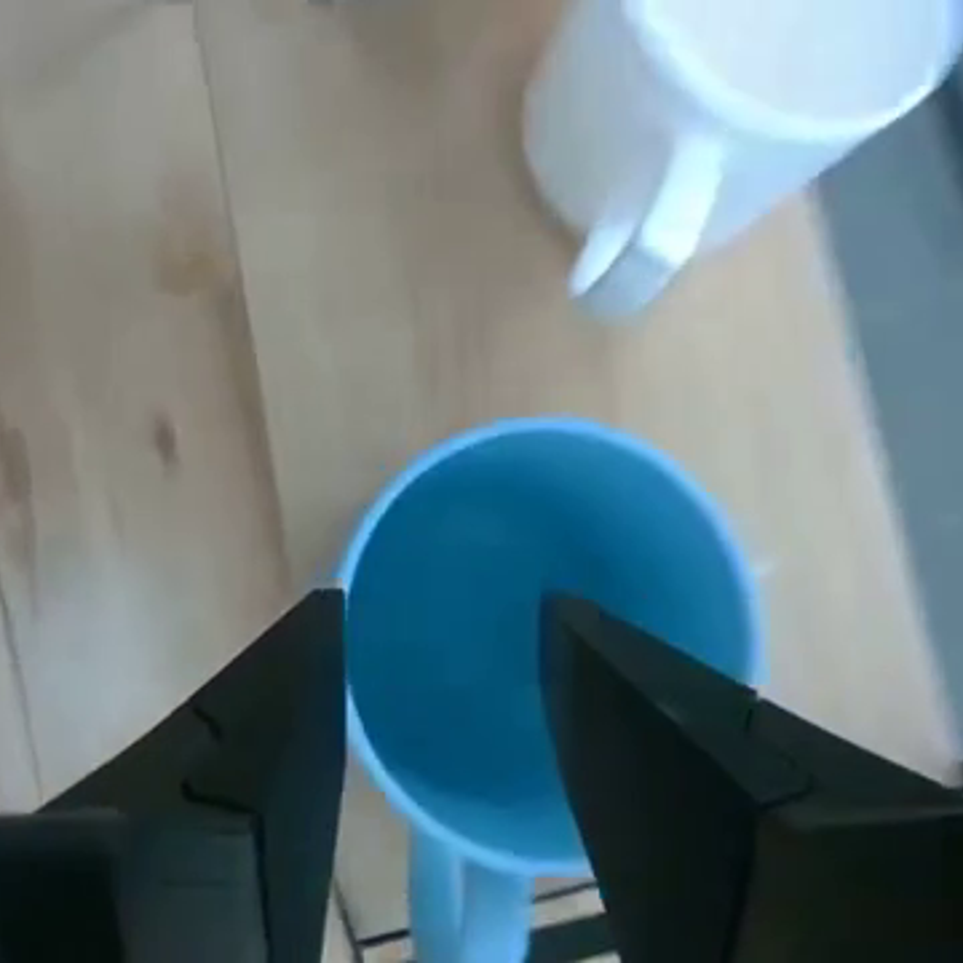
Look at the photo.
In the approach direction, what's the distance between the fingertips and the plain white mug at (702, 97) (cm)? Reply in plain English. The along-axis distance from the fingertips to the plain white mug at (702, 97) works out to 11.6 cm.
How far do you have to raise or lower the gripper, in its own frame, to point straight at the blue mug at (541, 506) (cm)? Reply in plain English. For the arm to point straight at the blue mug at (541, 506), its up/down shift in the gripper's frame is 2.7 cm down.
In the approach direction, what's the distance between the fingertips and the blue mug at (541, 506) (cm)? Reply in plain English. The along-axis distance from the fingertips to the blue mug at (541, 506) works out to 10.2 cm.
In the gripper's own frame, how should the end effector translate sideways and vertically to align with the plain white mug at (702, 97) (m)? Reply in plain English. To center the plain white mug at (702, 97) on the tool axis, the gripper moves 0.062 m right and 0.067 m up.
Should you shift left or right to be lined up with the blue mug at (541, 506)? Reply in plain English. Aligning the TCP with the blue mug at (541, 506) requires a shift to the right.
